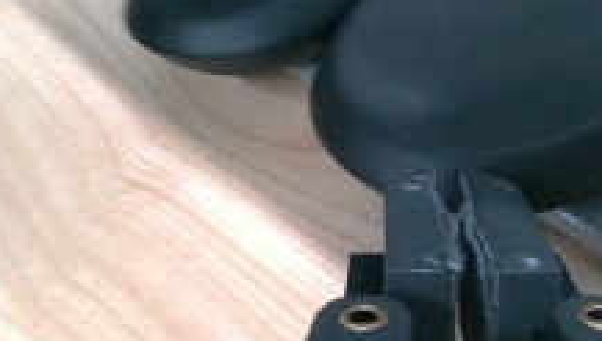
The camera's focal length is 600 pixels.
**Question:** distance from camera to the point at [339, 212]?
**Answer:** 16.5 cm

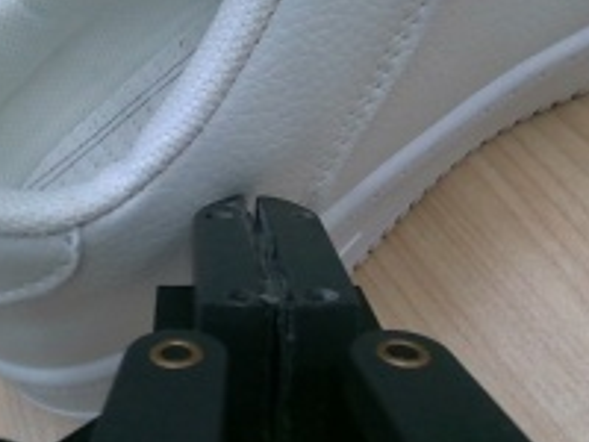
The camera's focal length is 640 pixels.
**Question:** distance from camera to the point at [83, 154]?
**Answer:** 17.4 cm

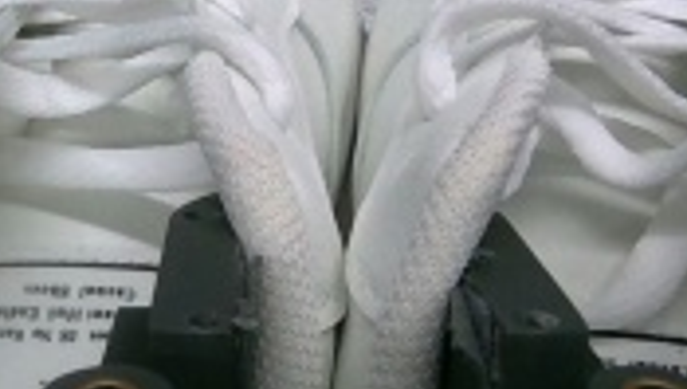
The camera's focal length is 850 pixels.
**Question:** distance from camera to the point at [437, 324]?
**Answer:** 8.9 cm

